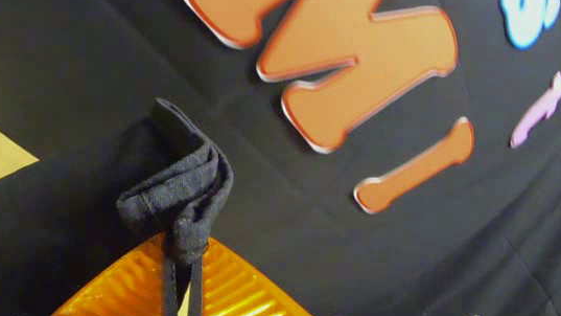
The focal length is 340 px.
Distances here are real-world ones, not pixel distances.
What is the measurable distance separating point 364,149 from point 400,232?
279 millimetres

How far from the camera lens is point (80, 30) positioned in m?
0.342

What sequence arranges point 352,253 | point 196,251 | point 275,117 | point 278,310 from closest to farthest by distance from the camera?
1. point 278,310
2. point 196,251
3. point 275,117
4. point 352,253

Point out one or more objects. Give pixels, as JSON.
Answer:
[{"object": "dark jeans", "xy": [8, 244]}]

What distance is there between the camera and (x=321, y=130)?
1.748 ft

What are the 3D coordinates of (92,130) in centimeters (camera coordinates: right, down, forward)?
(-28.9, -4.1, 45.8)

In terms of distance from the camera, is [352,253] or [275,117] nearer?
[275,117]

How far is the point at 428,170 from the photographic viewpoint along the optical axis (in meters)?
0.597

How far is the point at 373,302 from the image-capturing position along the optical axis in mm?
903

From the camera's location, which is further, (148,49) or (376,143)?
(376,143)

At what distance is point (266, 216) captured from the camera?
0.649m

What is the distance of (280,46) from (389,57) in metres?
0.164

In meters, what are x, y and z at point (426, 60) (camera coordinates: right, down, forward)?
(0.236, -0.153, 0.467)

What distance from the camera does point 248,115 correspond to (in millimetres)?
501

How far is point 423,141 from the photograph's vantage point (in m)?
0.557

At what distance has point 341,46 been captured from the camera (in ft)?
1.402

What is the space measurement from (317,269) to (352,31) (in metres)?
0.598

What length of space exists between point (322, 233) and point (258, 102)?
0.361 m
